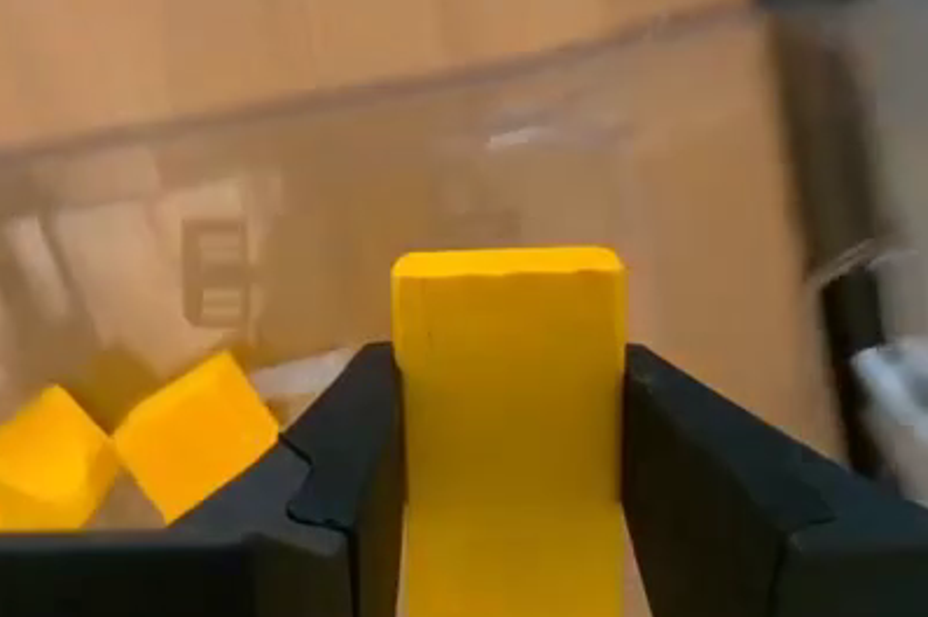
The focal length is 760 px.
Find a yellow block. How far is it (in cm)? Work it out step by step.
Pixel: (197, 433)
Opposite edges: (133, 477), (255, 395)
Size in the image = sqrt((255 - 133)^2 + (477 - 395)^2) = 147 px
Physical size ≈ 3.8 cm
Depth = focal length * physical size / size in the image = 760 * 3.8 / 147 = 19.6 cm
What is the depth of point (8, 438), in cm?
20.5
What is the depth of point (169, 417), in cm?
20.4
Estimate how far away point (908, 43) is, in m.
0.259
